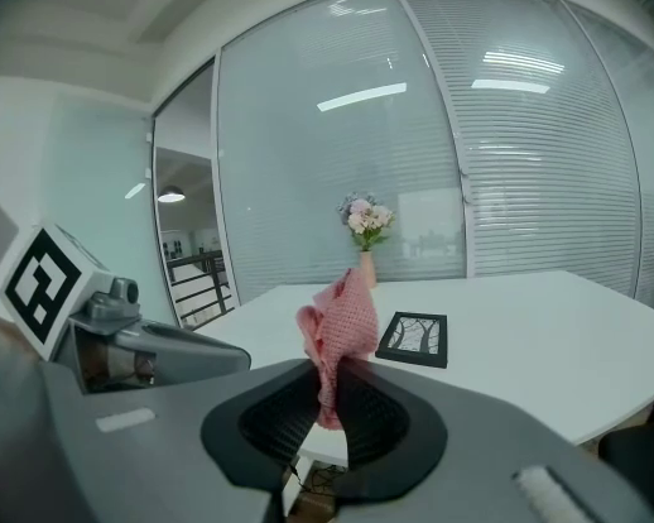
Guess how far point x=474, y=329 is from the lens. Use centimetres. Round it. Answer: 30 centimetres
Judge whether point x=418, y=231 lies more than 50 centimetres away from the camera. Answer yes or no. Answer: yes
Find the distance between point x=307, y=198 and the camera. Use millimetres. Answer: 755 millimetres
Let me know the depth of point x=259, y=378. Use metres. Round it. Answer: 0.07 metres
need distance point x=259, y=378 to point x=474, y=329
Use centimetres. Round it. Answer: 40 centimetres
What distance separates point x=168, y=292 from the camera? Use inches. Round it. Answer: 51 inches
